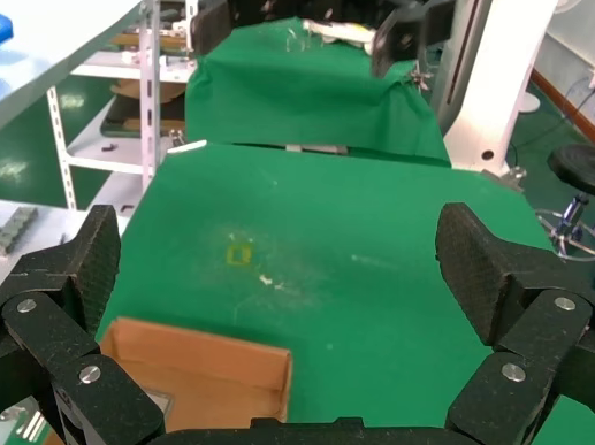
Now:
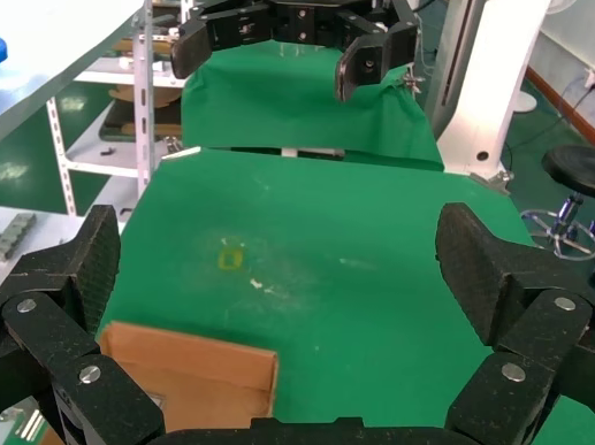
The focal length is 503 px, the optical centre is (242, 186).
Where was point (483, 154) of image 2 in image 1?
[488, 153]
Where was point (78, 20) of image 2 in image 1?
[84, 5]
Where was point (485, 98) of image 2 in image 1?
[491, 95]
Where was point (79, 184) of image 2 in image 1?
[80, 180]
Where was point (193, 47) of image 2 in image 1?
[214, 23]
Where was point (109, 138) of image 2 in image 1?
[111, 134]
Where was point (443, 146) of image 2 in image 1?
[449, 144]
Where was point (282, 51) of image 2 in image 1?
[288, 46]
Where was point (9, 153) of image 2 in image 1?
[9, 147]
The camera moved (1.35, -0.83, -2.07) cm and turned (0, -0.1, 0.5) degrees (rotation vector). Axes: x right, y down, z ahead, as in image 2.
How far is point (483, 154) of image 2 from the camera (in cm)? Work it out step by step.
Same point in image 1: (488, 153)
Lens distortion: small
With the camera's turn undone = (488, 153) rotated by (0, 0.1, -0.5) degrees = (489, 151)
Disparity in x = 489 − 483 = 6 px, too small to triangulate
Estimated depth ≈ 201.2 cm
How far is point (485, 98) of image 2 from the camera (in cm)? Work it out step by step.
Same point in image 1: (491, 95)
Lens distortion: small
With the camera's turn undone = (491, 95) rotated by (0, 0.1, -0.5) degrees = (491, 93)
Disparity in x = 491 − 485 = 6 px, too small to triangulate
Estimated depth ≈ 190.2 cm
